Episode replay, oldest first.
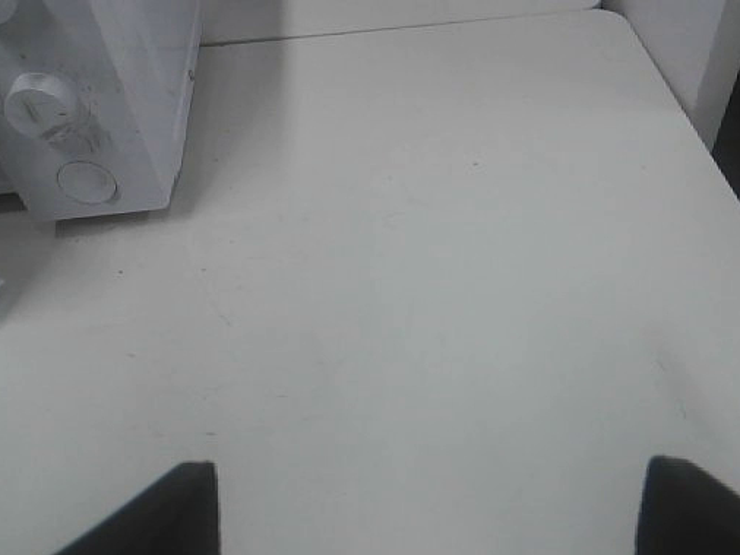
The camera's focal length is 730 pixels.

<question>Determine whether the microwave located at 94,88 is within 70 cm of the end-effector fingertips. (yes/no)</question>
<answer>yes</answer>
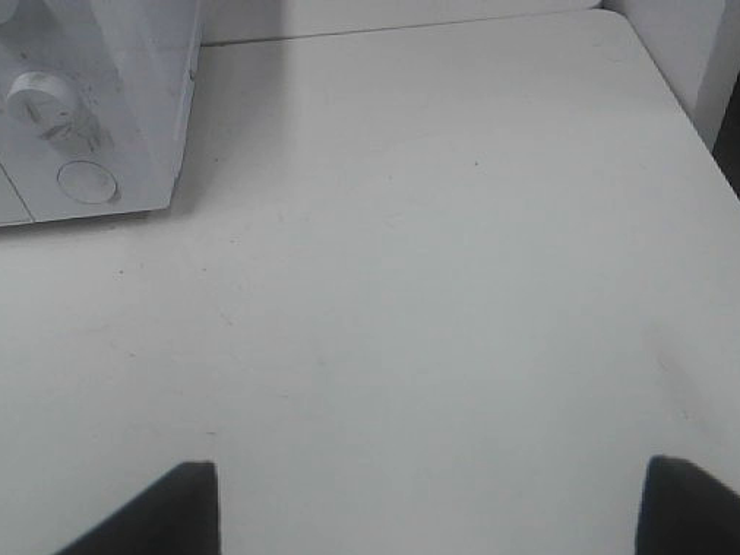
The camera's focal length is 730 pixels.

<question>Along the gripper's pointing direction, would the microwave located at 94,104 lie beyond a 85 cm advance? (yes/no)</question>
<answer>no</answer>
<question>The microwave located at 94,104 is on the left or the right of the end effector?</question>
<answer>left</answer>
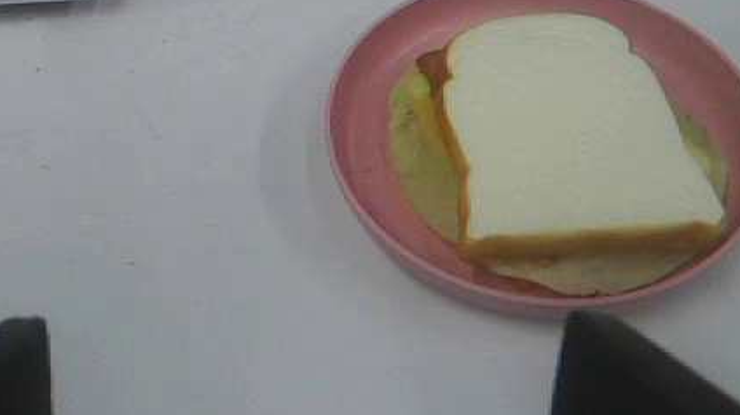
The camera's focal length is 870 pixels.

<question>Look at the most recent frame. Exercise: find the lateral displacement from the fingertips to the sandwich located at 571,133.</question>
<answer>right by 12.6 cm</answer>
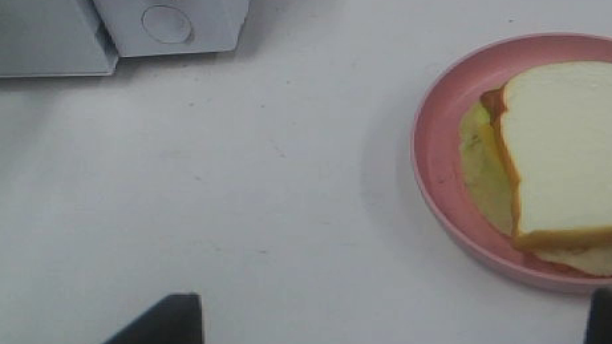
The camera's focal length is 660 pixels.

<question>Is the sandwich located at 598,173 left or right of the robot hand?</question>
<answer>right</answer>
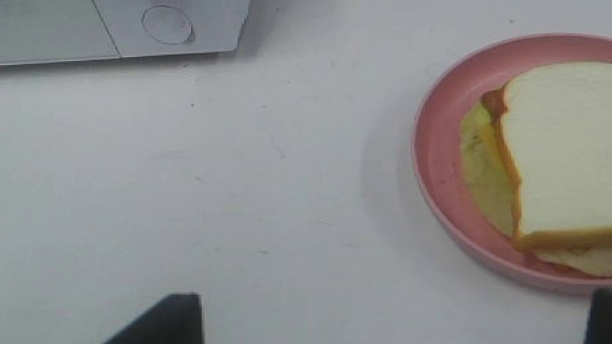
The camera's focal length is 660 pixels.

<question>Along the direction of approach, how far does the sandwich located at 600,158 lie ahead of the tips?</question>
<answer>26.2 cm</answer>
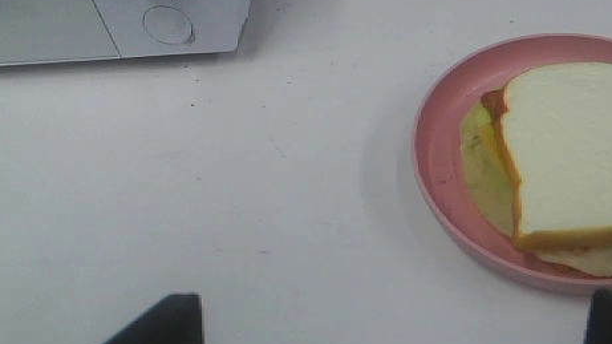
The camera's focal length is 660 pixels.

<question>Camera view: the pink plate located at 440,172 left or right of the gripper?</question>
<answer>right</answer>
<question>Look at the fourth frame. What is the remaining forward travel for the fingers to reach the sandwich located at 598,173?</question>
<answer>25.3 cm</answer>
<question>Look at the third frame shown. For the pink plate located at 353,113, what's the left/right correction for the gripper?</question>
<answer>right by 3.3 cm</answer>
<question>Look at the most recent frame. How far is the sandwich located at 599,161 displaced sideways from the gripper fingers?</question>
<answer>right by 12.6 cm</answer>
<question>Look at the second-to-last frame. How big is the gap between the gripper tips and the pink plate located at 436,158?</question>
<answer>32.6 cm</answer>
